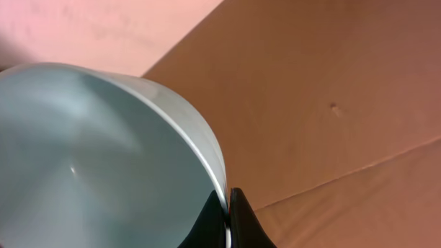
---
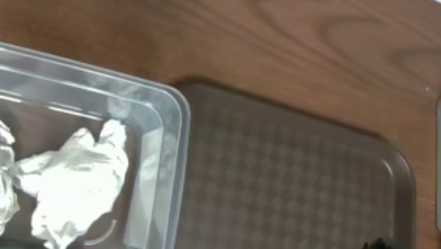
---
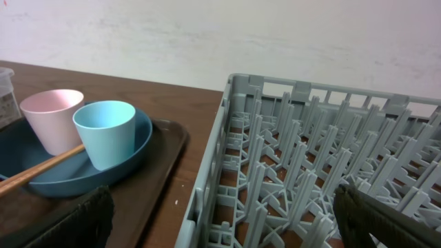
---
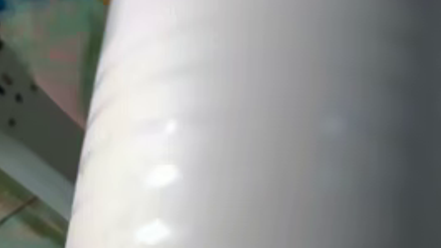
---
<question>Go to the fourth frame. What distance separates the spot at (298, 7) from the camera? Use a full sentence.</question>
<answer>The distance from the camera to the spot at (298, 7) is 6.3 centimetres.</answer>
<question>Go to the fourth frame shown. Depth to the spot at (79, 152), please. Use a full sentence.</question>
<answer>The camera depth at the spot at (79, 152) is 41.6 centimetres.</answer>
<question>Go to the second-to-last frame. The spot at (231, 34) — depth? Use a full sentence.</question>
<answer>The estimated depth of the spot at (231, 34) from the camera is 54.7 centimetres.</answer>
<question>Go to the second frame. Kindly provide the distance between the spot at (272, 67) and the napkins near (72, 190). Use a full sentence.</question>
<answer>From the spot at (272, 67) to the napkins near (72, 190) it is 24.8 centimetres.</answer>
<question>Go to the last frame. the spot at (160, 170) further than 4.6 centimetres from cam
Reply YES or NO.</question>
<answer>YES</answer>
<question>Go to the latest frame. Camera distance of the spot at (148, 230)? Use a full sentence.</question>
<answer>The spot at (148, 230) is at a depth of 6.1 centimetres.</answer>
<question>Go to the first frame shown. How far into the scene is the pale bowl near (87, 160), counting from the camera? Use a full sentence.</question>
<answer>Looking through the camera, the pale bowl near (87, 160) is about 15.0 centimetres away.</answer>
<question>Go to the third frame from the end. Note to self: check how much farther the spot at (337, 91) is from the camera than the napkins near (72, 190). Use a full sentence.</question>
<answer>The spot at (337, 91) is more remote from the camera than the napkins near (72, 190) by 18.1 centimetres.</answer>
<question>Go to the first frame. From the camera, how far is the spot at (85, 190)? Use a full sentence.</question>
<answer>The spot at (85, 190) has a depth from the camera of 15.1 centimetres.</answer>
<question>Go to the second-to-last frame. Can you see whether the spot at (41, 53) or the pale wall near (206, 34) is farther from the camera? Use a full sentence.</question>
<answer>Between the spot at (41, 53) and the pale wall near (206, 34), the more distant from the lens is the spot at (41, 53).</answer>
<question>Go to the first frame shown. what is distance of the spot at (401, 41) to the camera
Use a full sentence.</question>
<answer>The spot at (401, 41) has a depth from the camera of 33.3 centimetres.</answer>
